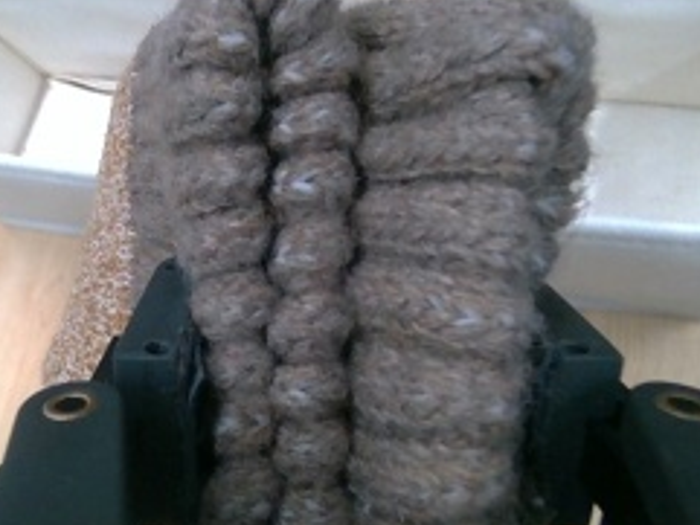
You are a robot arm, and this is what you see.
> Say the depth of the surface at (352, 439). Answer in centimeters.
8.1 cm.
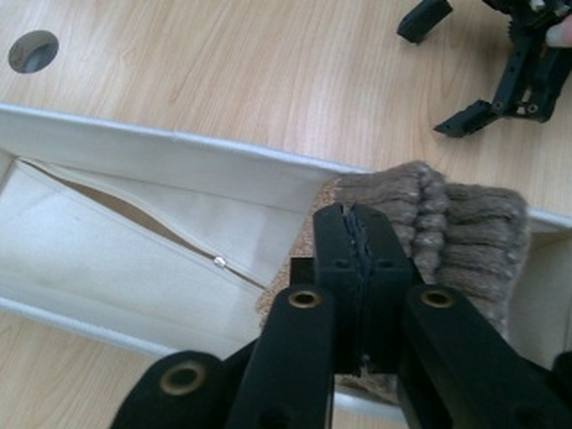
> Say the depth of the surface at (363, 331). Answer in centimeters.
8.0 cm.
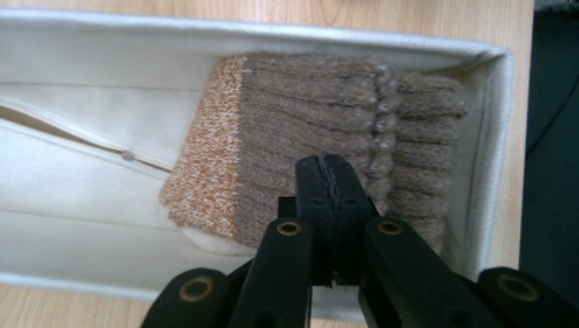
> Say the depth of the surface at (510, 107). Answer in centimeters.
9.7 cm.
